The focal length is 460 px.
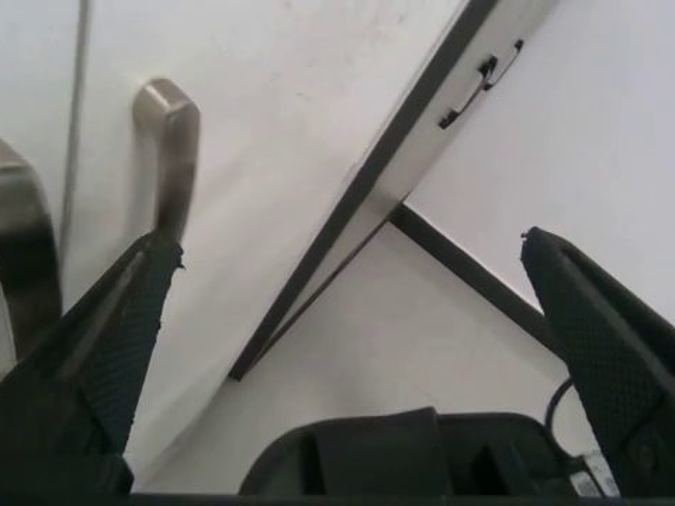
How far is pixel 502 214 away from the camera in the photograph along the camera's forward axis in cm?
135.0

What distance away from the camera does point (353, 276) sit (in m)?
1.335

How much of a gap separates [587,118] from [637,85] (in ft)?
0.393

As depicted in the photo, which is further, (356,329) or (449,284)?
(449,284)

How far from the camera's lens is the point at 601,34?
3.519 feet

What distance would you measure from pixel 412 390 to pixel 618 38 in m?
0.963

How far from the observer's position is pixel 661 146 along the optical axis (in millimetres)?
1104

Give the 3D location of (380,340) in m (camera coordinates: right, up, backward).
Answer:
(0.112, -0.238, -1.238)

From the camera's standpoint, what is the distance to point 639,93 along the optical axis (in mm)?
1083

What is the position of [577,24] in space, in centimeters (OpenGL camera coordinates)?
(55.6, 53.2, -108.6)

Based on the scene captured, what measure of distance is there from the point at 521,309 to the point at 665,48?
774mm

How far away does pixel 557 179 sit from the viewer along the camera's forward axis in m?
1.242

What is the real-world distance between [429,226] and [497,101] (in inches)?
17.00

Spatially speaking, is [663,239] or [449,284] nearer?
[663,239]

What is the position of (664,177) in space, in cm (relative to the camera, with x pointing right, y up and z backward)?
(78.4, 18.1, -112.5)

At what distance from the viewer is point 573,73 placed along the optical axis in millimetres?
1131

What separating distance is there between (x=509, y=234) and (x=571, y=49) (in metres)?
0.501

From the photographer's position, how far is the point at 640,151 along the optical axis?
1.128 meters

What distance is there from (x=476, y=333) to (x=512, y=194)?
0.450 meters

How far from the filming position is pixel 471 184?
4.464ft
